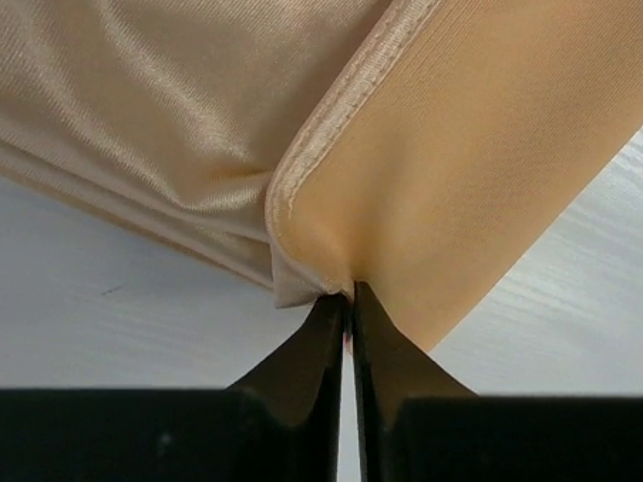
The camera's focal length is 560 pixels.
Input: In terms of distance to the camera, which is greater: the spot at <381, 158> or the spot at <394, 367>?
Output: I'd go with the spot at <381, 158>.
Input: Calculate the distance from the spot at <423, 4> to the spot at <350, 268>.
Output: Looks like 6.6 cm.
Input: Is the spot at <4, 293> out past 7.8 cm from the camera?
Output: Yes.
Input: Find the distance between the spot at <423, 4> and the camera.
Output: The depth is 12.0 cm.
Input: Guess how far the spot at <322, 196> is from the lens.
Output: Depth: 13.6 cm.
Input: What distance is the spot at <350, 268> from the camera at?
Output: 14.5 cm.
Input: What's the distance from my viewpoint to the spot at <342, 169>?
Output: It's about 13.4 cm away.
